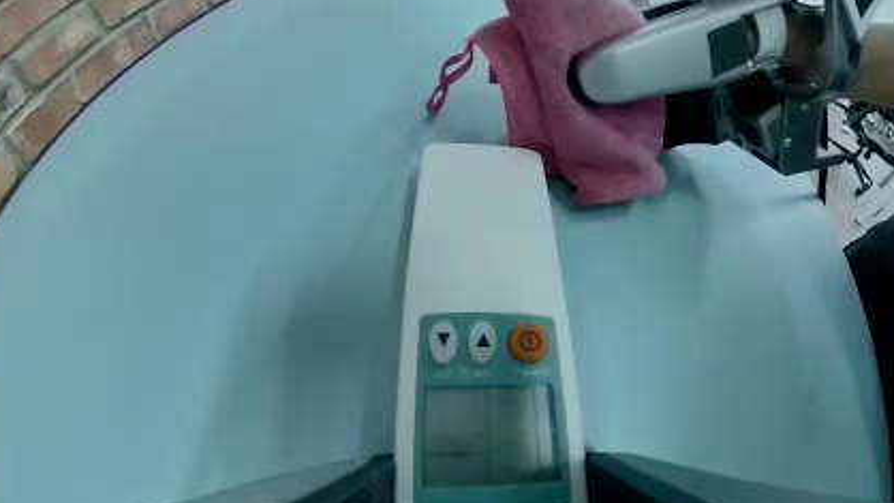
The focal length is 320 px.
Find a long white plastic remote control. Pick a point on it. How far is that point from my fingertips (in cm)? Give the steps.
Where the fingertips would meet: at (514, 446), depth: about 11.0 cm
Long white plastic remote control: at (484, 319), depth: about 10.0 cm
Forward = object depth - fingertip depth = 10.0 - 11.0 = -1.0 cm
Right of the fingertips: about -1.0 cm
Down from the fingertips: about -4.6 cm
Total distance = sqrt(forward^2 + right^2 + down^2) = sqrt((-1.0)^2 + (-1.0)^2 + (-4.6)^2) = 4.8 cm
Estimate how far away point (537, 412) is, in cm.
8.9
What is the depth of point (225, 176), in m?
0.146
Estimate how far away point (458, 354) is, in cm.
9.4
